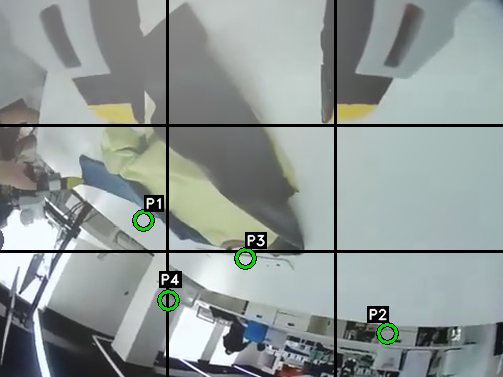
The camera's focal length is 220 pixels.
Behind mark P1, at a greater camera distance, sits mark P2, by 3 feet.
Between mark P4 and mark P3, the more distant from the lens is mark P4.
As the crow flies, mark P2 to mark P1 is 7 feet.
